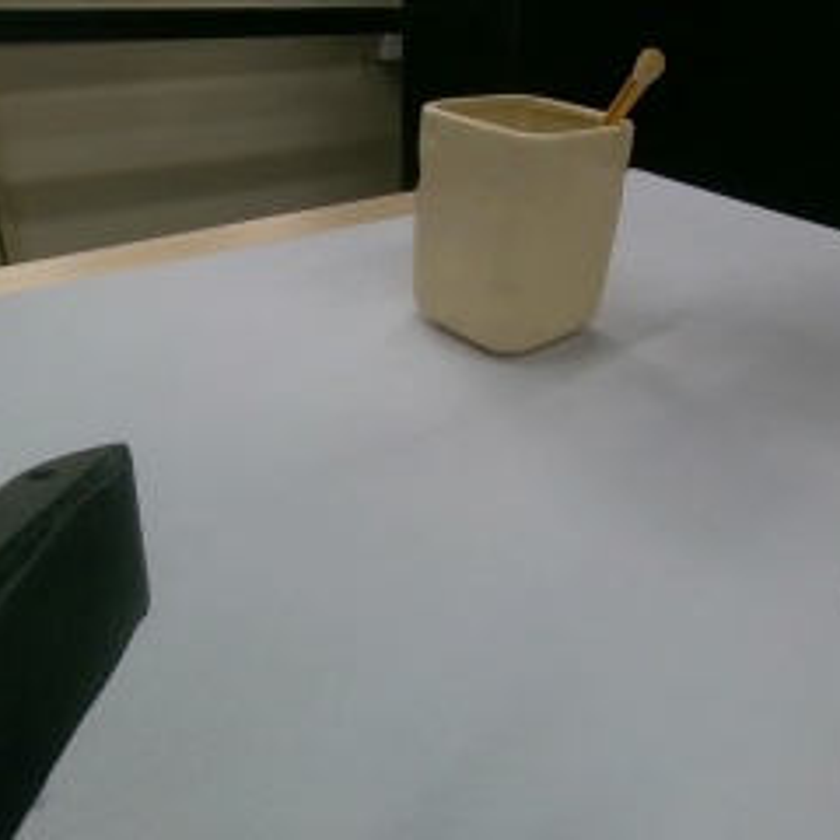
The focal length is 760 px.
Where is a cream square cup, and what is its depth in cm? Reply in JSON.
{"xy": [523, 152], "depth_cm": 32.2}
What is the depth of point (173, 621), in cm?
22.5
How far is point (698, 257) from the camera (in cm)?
52.8
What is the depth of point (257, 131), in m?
1.614
